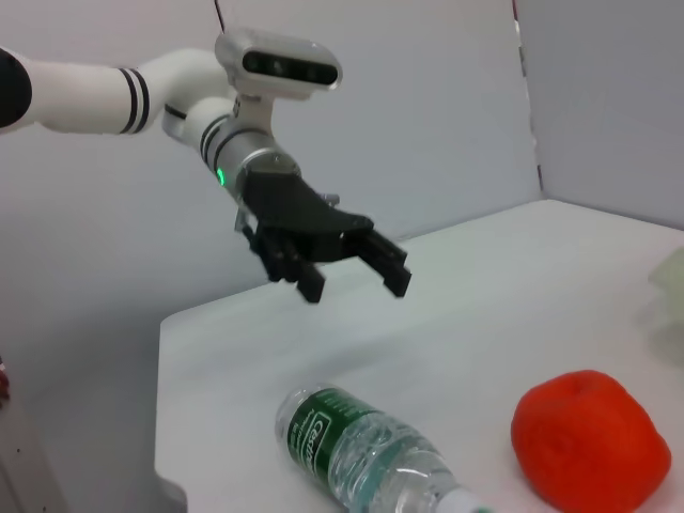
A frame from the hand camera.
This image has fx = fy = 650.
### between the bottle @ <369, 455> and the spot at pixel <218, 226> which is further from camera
The spot at pixel <218, 226> is the farther one.

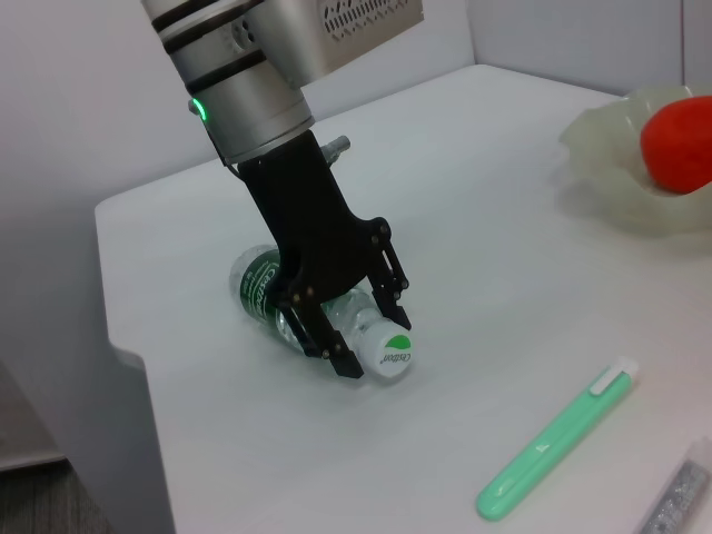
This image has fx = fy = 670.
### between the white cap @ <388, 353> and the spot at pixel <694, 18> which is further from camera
The spot at pixel <694, 18> is the farther one.

